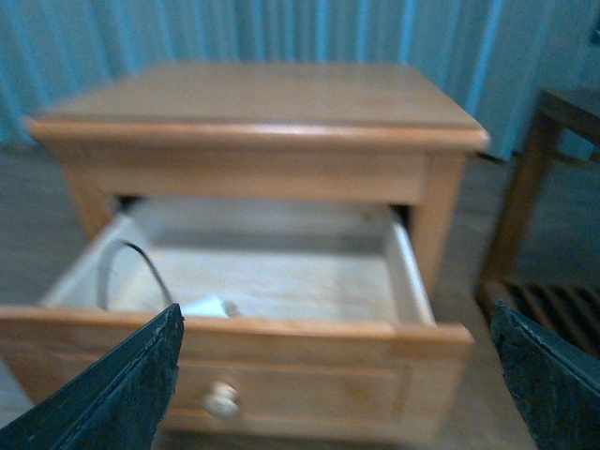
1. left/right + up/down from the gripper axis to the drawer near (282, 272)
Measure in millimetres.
33 left, then 220 down
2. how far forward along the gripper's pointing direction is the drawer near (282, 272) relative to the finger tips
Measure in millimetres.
315
